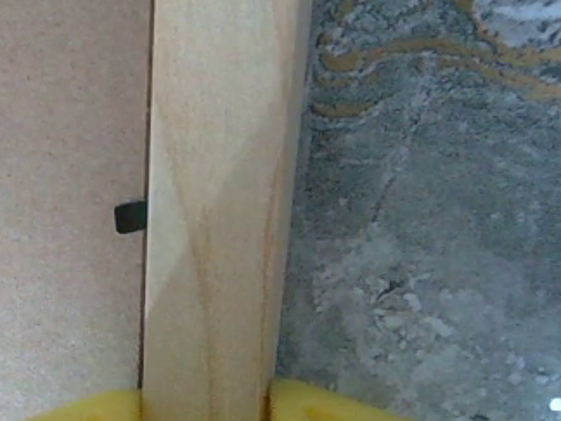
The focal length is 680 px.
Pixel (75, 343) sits 10 cm from the camera.
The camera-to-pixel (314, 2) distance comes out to 8 cm.
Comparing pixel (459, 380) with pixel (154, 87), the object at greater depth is pixel (459, 380).
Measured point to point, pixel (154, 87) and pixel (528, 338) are 6 cm apart.
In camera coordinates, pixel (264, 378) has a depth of 9 cm.
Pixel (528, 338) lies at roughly 9 cm from the camera.
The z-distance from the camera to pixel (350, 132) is 9 cm.
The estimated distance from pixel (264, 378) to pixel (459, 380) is 3 cm.
